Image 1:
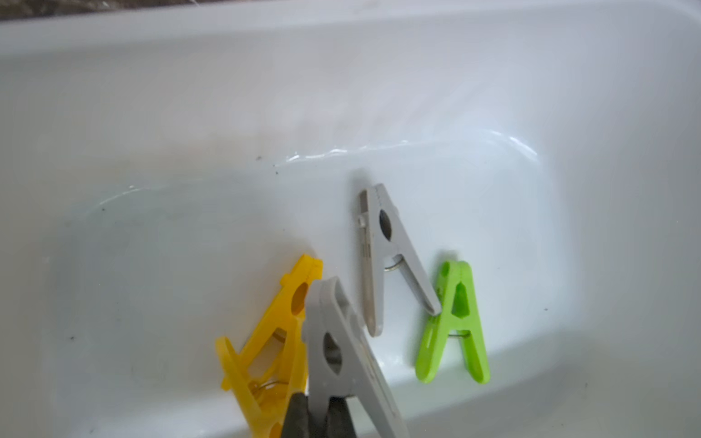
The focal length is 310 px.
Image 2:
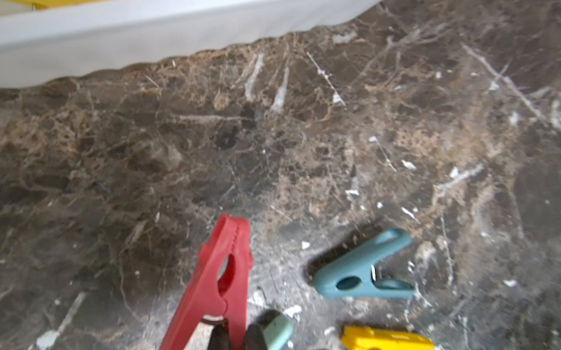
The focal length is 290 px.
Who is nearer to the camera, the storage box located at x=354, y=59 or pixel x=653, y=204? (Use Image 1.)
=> Of the storage box located at x=354, y=59 and pixel x=653, y=204, nearest the camera position is the storage box located at x=354, y=59.
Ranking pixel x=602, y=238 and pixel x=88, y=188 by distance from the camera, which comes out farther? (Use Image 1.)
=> Of the pair pixel x=602, y=238 and pixel x=88, y=188, the one farther out is pixel x=602, y=238.
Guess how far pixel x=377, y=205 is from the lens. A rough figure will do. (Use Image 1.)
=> Pixel x=377, y=205 is at a depth of 12 cm.
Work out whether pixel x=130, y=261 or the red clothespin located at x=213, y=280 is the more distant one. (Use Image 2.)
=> Of pixel x=130, y=261 and the red clothespin located at x=213, y=280, the more distant from the viewpoint is pixel x=130, y=261.
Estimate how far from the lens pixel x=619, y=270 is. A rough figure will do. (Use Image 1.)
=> Measured from the camera, pixel x=619, y=270 is 14 cm away.
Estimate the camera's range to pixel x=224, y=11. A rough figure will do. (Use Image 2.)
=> Relative to the camera, pixel x=224, y=11 sits at a depth of 8 cm.
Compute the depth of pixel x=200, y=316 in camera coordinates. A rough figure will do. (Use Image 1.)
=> The estimated depth of pixel x=200, y=316 from the camera is 11 cm.
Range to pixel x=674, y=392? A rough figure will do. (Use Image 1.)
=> The range from the camera to pixel x=674, y=392 is 13 cm.
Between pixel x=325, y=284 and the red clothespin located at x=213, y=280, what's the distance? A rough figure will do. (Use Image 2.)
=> A string stretched from pixel x=325, y=284 to the red clothespin located at x=213, y=280 would measure 9 cm.
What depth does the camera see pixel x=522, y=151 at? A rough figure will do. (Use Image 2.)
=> Pixel x=522, y=151 is at a depth of 23 cm.
